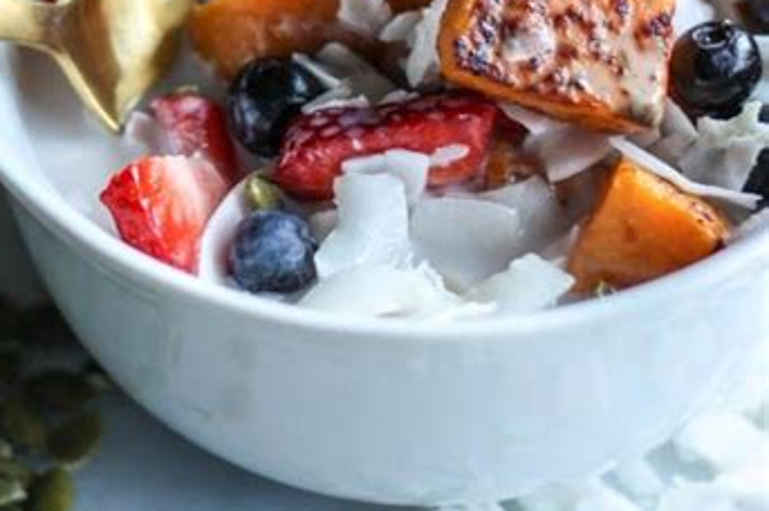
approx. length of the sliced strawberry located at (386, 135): 0.025 m
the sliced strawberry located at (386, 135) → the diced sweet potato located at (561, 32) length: 0.023 m
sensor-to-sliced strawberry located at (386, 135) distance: 0.380 m
